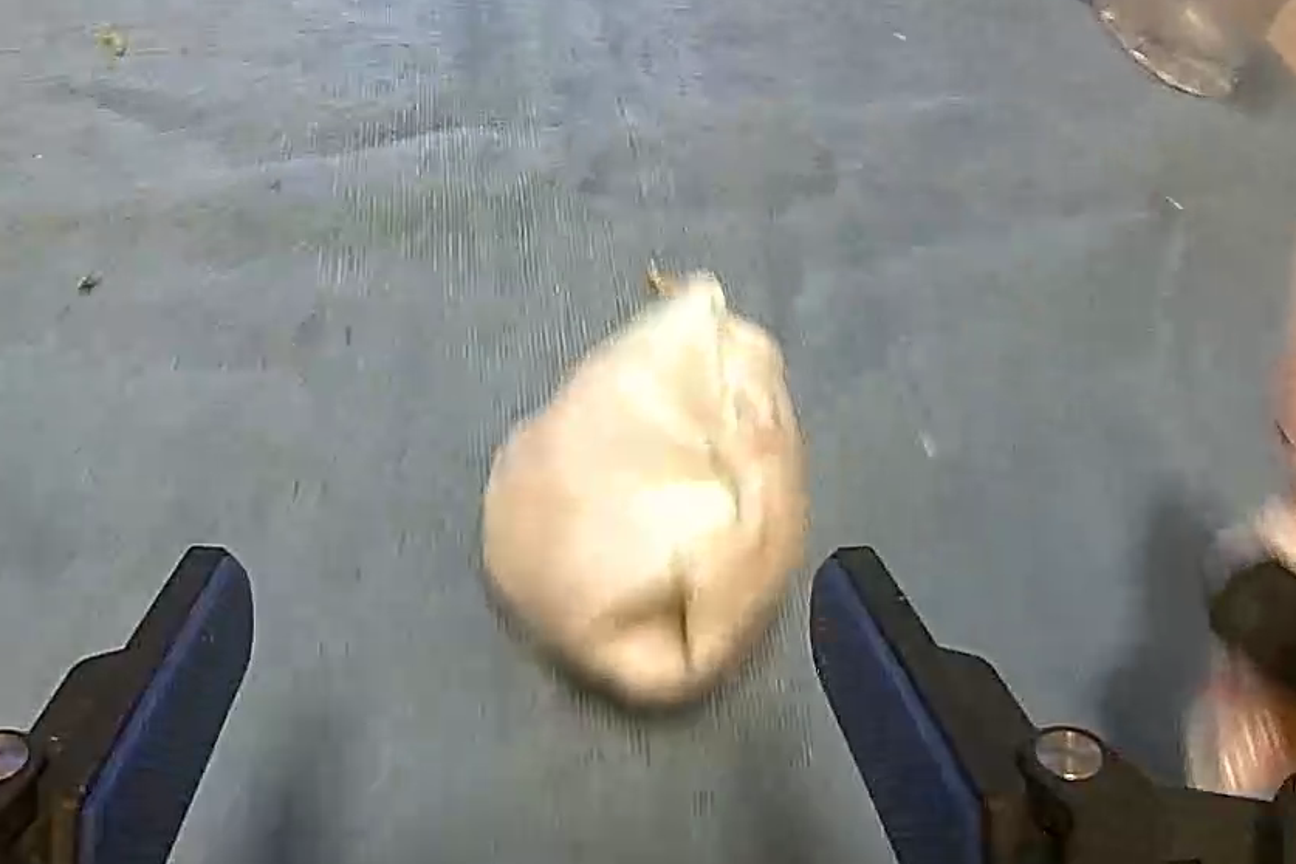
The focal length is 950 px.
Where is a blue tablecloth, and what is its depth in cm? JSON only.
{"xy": [233, 87], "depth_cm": 24.8}
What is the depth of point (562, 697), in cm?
16.3
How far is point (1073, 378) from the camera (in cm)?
22.3
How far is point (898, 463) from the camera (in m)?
0.20
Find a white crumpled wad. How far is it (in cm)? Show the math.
Position in the image: (646, 490)
Opposite edges: (533, 643), (787, 378)
Size in pixels = sqrt((787 - 533)^2 + (643 - 378)^2) = 367 px
Physical size: about 6.1 cm
Distance = focal length * physical size / size in pixels = 950 * 6.1 / 367 = 15.8 cm
